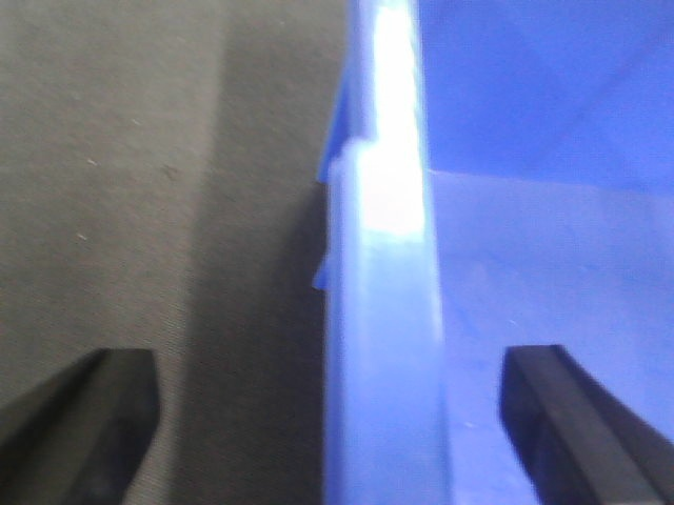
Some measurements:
Measure the surface at (431, 469) to the surface at (189, 413), straight line.
roughly 22.2 centimeters
Check whether the surface at (189, 413) lies at a greater depth than the surface at (207, 141). Yes or no?
no
How far would I have to move to get from the surface at (423, 345) to the surface at (303, 92) in a straight line?
roughly 30.8 centimeters
What's the spatial distance between the surface at (414, 187) and the surface at (25, 238)?
roughly 27.9 centimeters
How far away from the viewer does the surface at (303, 92) sit?
roughly 37.9 centimeters
What is the depth separation between the surface at (431, 469) and the surface at (414, 187), the farther of the two?
roughly 2.1 centimeters
Report the depth value at the surface at (25, 238).
roughly 30.9 centimeters
depth from camera for the surface at (423, 345)
roughly 9.8 centimeters
